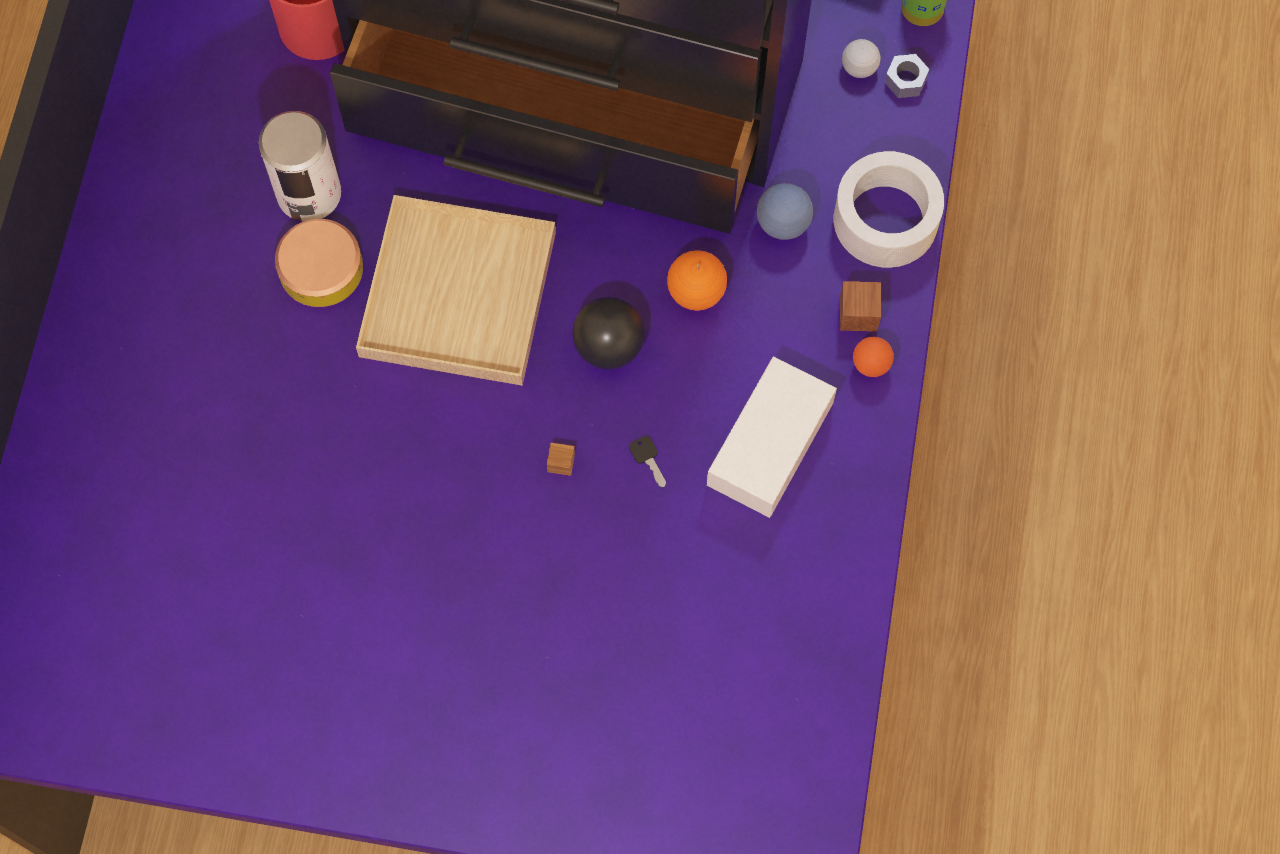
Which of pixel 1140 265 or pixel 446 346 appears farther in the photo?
pixel 1140 265

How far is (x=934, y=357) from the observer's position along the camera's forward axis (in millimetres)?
2848

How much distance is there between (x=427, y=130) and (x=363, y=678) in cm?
55.2

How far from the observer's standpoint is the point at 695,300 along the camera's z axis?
7.060 feet

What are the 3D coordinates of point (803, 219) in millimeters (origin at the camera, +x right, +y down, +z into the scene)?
(163, -207, 2177)

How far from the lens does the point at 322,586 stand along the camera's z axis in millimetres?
2092

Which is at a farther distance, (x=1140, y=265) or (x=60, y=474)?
(x=1140, y=265)

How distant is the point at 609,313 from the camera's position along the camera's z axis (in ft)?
6.93

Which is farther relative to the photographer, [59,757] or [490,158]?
[490,158]

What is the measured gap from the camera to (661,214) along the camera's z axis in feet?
7.25

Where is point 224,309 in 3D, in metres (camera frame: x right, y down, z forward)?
(-0.418, -0.118, 2.191)

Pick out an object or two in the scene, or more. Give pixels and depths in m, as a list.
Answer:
- block (560,459): 2.112 m

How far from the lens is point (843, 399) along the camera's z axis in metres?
2.16

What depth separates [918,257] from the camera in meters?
2.21

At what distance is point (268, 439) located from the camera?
2143 mm

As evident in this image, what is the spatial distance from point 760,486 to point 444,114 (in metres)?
0.48

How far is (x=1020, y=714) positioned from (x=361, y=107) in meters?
1.13

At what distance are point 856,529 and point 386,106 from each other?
24.58 inches
